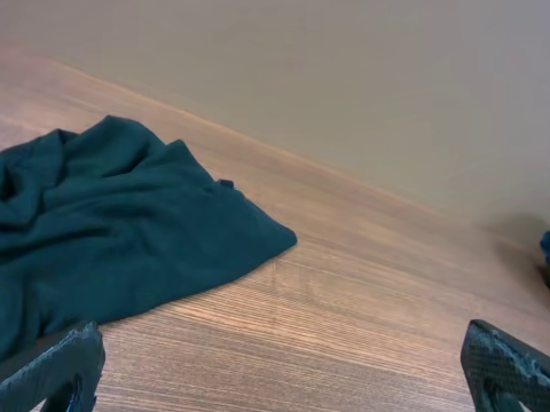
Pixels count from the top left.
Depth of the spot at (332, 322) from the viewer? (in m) approx. 0.344 m
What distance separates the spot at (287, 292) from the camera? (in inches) approx. 13.8 in
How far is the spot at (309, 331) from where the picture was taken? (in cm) approx. 32.4 cm
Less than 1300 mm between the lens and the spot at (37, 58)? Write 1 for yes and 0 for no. 1
